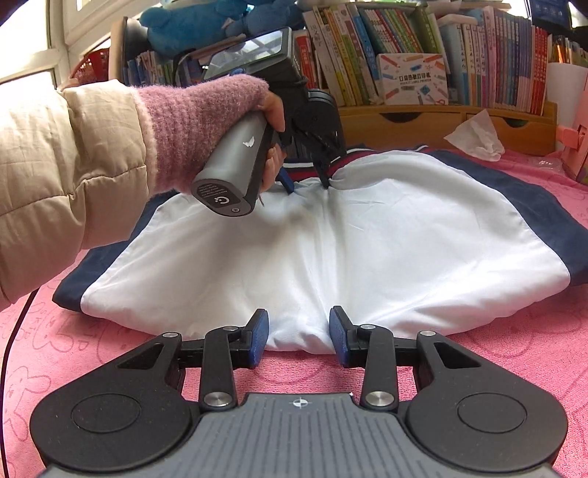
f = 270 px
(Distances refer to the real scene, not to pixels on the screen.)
point (175, 345)–point (135, 204) distance:
94 mm
viewer distance to point (447, 353):
76 mm
point (365, 70) vs point (266, 275) depth delta:
246 mm
point (175, 345) camera distance:
80 mm
depth to point (321, 86):
429 mm
